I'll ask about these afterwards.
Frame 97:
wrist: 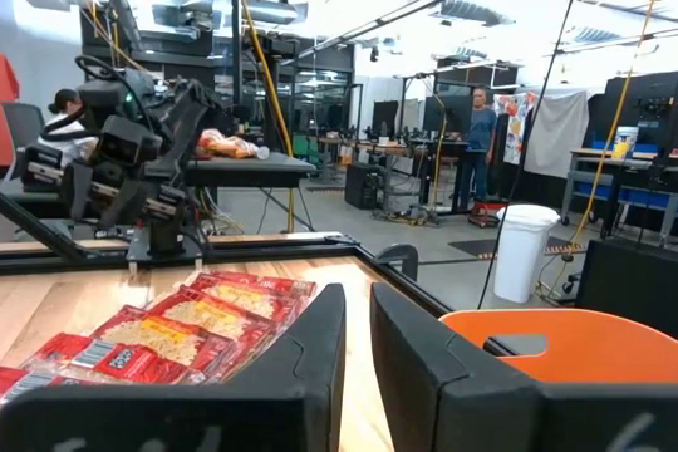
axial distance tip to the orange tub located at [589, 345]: 0.196 meters
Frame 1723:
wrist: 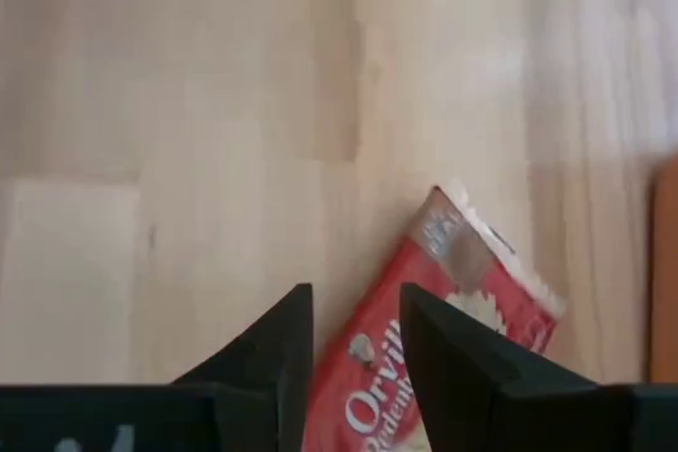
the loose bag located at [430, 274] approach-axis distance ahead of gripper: 0.069 meters
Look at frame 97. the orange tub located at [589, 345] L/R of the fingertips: Right
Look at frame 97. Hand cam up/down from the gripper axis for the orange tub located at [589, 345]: Down
